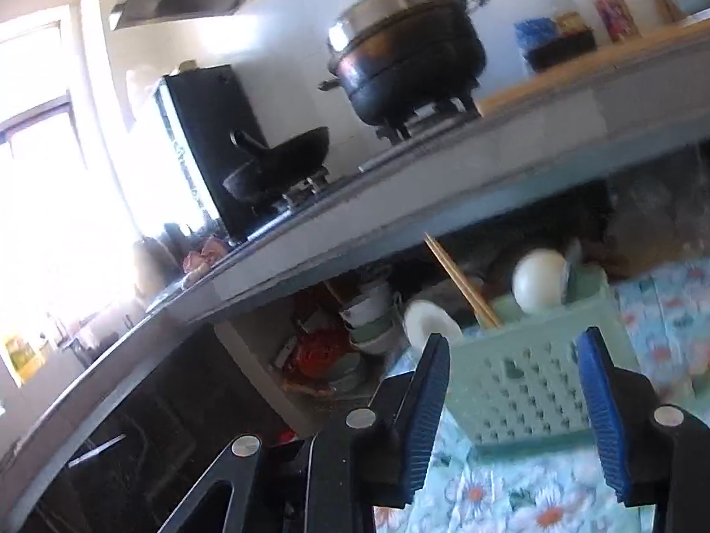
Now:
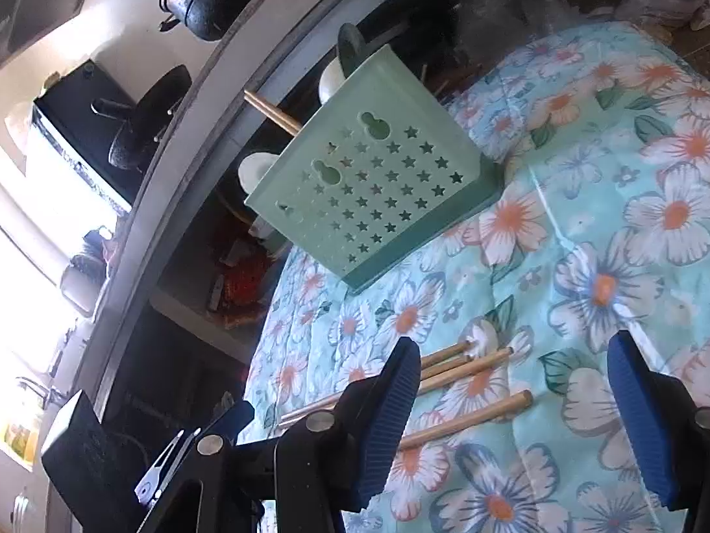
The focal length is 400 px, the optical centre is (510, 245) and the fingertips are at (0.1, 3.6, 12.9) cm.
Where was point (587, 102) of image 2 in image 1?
out of view
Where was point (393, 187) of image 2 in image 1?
[568, 400]
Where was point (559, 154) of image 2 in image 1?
out of view
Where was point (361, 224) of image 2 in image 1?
[521, 417]
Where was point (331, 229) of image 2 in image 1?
[488, 409]
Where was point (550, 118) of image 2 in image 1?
[709, 369]
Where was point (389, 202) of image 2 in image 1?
[557, 410]
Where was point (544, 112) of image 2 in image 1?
[704, 359]
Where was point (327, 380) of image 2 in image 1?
[438, 532]
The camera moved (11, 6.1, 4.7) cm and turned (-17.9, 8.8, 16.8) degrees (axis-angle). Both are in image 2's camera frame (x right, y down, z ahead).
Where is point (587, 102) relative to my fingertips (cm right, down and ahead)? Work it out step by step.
Match in image 1: out of view, so can't triangulate
Depth ≈ 31.5 cm
Right of the camera ≈ 6.4 cm
Down from the camera ≈ -11.9 cm
Offset = (right, down, depth) − fingertips = (6.4, -11.9, 31.5) − (0.1, 3.6, 12.9) = (6.3, -15.5, 18.6) cm
If I closed now, would that point be between the fingertips? no
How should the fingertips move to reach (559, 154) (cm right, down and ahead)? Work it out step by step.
Match in image 1: out of view, so can't triangulate
Depth ≈ 29.4 cm
Right of the camera ≈ 3.6 cm
Down from the camera ≈ -6.9 cm
Offset = (right, down, depth) − fingertips = (3.6, -6.9, 29.4) − (0.1, 3.6, 12.9) = (3.5, -10.5, 16.5) cm
If I closed now, would that point be between the fingertips? no
